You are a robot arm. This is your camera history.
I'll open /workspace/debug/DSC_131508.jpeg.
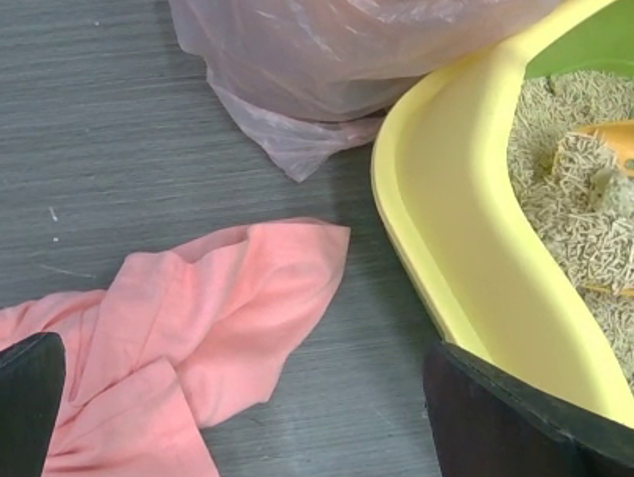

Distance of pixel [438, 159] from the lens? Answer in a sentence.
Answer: It's about 314 millimetres away.
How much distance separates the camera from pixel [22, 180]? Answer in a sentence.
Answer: It's roughly 398 millimetres from the lens.
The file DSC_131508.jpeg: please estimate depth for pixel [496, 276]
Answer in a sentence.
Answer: Its depth is about 300 millimetres.
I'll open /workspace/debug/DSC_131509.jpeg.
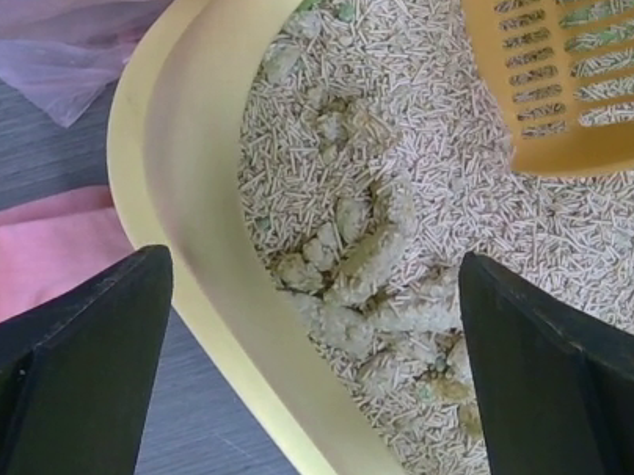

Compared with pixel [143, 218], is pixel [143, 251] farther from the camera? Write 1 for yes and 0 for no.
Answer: 0
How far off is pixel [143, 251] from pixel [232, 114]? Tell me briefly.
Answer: roughly 37 millimetres
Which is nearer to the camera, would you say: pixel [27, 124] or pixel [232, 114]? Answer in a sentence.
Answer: Pixel [232, 114] is closer.
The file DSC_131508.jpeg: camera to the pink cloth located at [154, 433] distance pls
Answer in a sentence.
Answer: It's 339 millimetres away.
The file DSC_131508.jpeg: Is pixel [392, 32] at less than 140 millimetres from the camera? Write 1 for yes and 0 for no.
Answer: 0
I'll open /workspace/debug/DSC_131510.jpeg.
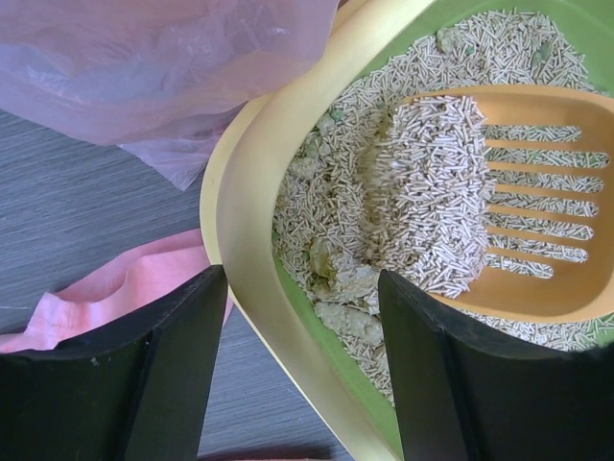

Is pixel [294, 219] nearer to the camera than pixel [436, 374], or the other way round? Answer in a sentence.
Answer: Pixel [436, 374] is the nearer one.
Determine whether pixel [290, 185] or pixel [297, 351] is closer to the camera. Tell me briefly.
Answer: Pixel [297, 351], I think.
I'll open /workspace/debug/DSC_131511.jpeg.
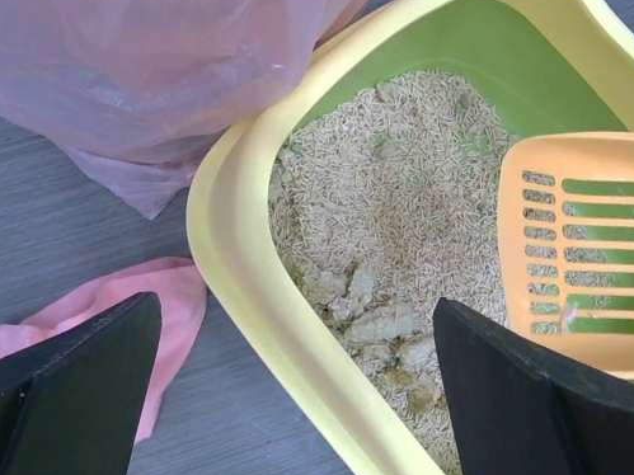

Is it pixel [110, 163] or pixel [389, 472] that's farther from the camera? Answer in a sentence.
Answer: Pixel [110, 163] is further away.
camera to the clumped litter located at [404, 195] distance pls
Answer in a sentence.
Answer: I'd estimate 375 millimetres.
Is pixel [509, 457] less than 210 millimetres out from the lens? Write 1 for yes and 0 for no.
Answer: 1
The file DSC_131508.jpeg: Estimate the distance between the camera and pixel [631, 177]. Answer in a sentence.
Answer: I'd say 398 millimetres.
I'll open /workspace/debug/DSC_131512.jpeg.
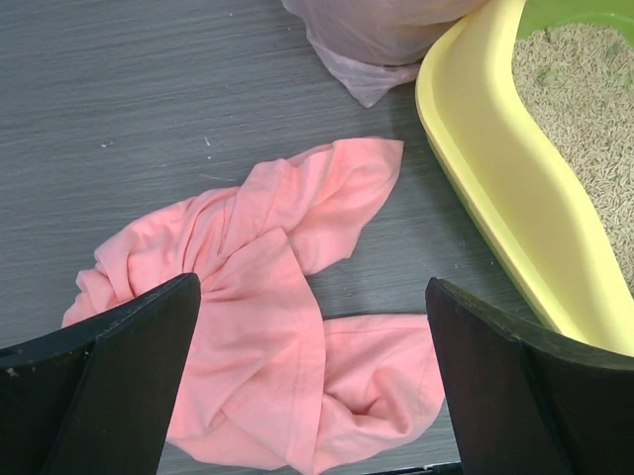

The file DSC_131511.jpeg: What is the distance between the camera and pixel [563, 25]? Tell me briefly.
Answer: Around 294 millimetres.
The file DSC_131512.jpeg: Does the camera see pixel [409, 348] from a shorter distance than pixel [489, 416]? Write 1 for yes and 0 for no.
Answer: 0
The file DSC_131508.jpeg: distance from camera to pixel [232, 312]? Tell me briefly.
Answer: Looks like 385 millimetres.
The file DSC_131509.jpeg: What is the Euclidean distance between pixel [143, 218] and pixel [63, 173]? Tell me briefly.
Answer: 97 millimetres or so.
